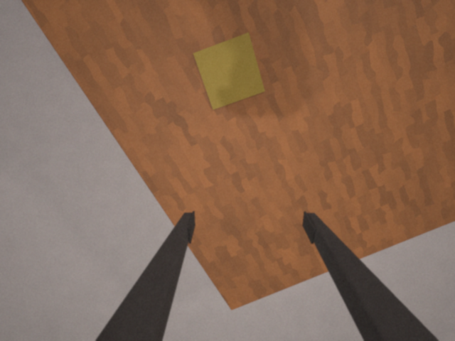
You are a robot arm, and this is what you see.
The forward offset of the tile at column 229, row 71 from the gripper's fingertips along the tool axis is 24 cm.
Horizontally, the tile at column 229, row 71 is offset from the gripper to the left.
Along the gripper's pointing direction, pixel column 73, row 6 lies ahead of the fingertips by 23 cm.
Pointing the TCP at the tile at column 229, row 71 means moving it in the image up.
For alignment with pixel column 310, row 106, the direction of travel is right.
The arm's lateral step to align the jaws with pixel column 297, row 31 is 8 cm right.
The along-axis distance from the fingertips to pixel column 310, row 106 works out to 25 cm.
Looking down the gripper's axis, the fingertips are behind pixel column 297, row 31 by 24 cm.
